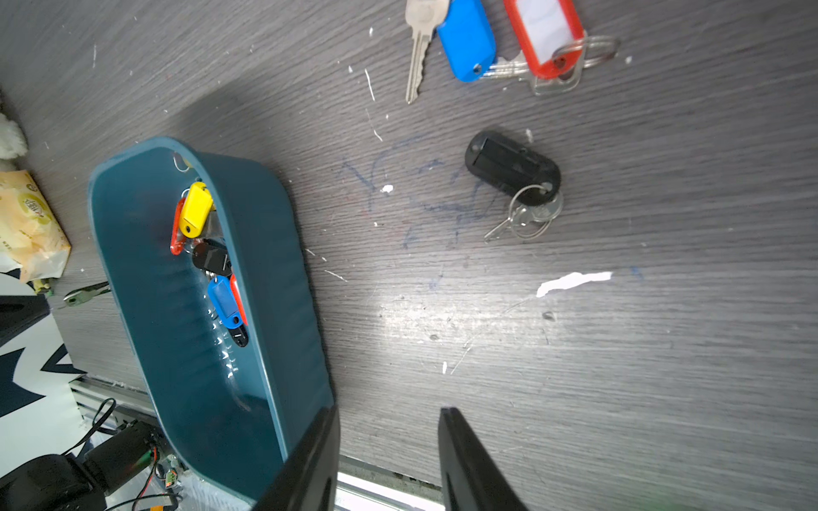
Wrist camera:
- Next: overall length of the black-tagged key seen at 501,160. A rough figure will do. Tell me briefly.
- About 0.05 m, I think.
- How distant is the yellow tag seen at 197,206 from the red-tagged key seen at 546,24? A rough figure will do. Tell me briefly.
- Approximately 0.26 m.
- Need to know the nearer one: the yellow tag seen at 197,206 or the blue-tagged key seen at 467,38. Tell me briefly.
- That would be the blue-tagged key.
